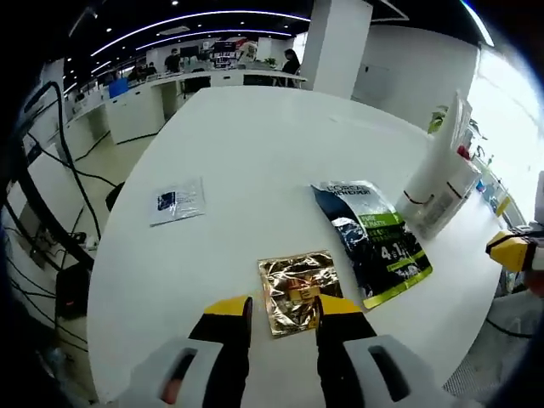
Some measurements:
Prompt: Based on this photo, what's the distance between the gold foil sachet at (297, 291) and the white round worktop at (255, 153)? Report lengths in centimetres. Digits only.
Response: 20

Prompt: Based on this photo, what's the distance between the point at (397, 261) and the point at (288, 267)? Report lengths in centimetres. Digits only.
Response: 11

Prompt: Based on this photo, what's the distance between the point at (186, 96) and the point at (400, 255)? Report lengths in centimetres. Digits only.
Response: 348

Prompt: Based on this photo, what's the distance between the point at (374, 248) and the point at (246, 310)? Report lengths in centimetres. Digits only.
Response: 14

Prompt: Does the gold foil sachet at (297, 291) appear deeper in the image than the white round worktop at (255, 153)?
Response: no

